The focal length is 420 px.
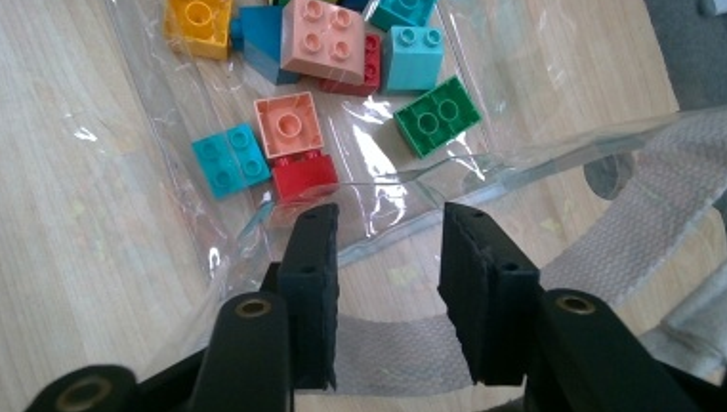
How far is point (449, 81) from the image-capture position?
250 millimetres

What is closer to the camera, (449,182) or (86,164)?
(86,164)

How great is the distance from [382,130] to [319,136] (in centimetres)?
5.1

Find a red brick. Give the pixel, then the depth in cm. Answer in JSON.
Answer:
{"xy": [304, 180], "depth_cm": 22.1}

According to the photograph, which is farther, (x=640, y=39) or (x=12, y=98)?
(x=640, y=39)

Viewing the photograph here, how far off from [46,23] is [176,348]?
0.602 feet

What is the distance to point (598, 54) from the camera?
31.4 cm

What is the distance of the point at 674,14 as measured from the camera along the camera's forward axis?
122.8 centimetres

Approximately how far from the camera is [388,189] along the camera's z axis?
25.9 centimetres

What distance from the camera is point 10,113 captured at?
20.5cm

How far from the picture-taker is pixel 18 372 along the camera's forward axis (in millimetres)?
201

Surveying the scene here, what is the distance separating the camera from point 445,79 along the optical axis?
0.275 m

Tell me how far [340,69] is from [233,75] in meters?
0.067

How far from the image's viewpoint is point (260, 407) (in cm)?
4.8

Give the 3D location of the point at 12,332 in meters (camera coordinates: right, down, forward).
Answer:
(-0.174, 0.063, 0.201)

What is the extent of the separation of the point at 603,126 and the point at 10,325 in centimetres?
39.0

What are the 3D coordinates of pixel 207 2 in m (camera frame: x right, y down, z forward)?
(-0.082, -0.107, 0.216)

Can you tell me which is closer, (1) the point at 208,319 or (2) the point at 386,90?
(1) the point at 208,319
